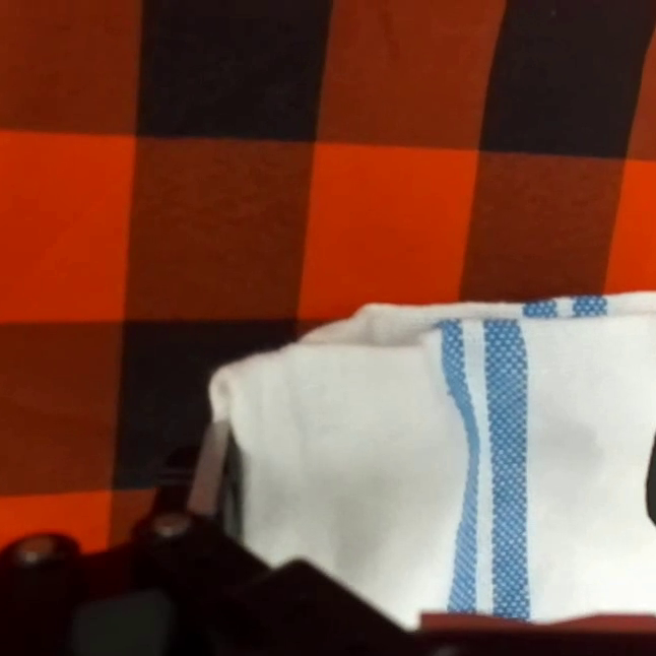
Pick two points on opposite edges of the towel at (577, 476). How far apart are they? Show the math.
Real span: about 8.6 cm
Edges: (567, 298), (585, 614)
Span in pixels = sqrt((585 - 567)^2 + (614 - 298)^2) = 317 px
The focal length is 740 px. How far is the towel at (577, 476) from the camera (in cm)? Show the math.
Distance from the camera = focal length * real span / span in pixels = 740 * 8.6 / 317 = 20.1 cm
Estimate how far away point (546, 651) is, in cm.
9.3
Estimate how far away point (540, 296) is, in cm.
18.9
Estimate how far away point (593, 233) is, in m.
0.188
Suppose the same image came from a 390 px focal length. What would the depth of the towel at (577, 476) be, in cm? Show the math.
Distance from the camera = focal length * real span / span in pixels = 390 * 8.6 / 317 = 10.6 cm
